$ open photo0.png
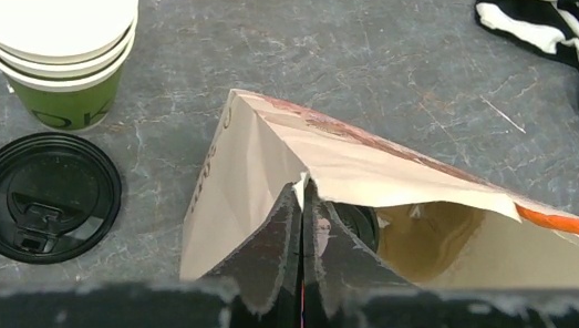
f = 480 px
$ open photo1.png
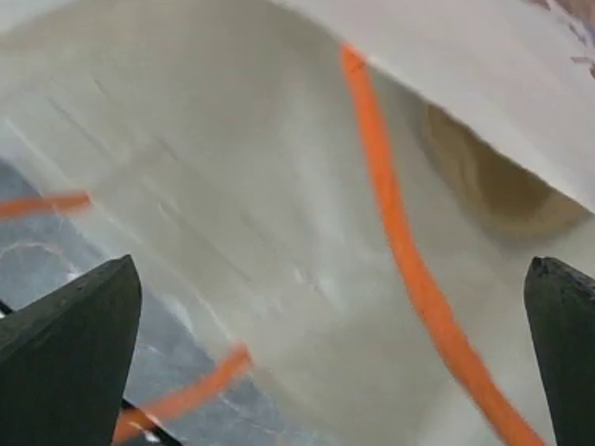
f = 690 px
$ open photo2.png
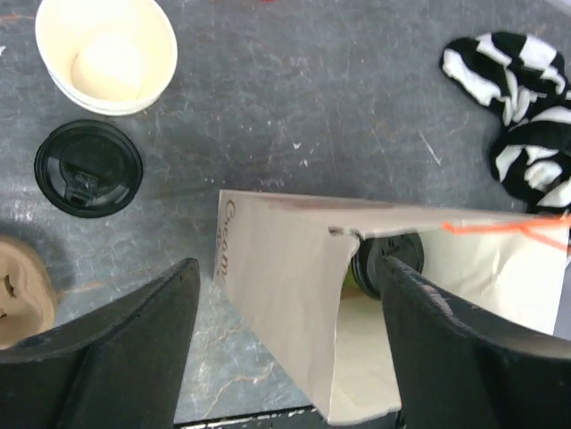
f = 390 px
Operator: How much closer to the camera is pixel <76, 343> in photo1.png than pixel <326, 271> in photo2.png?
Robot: 11.4cm
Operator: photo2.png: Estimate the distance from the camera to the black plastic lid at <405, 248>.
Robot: approximately 39.2cm
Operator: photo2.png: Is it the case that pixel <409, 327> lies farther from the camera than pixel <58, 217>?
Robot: no
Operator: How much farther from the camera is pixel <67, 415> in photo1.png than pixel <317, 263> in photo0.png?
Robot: 2.5cm
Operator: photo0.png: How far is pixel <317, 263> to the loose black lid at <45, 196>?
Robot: approximately 31.5cm
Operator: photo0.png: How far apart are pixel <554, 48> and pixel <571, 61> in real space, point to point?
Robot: approximately 4.0cm
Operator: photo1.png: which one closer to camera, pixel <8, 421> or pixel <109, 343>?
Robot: pixel <8, 421>
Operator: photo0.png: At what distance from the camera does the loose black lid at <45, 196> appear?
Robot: approximately 34.7cm
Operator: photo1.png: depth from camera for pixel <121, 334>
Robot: approximately 13.9cm
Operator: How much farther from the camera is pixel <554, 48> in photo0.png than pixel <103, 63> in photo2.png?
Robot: 29.1cm
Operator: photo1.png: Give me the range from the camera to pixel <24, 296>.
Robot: approximately 47.6cm
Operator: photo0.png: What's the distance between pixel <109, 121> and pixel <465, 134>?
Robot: approximately 36.0cm
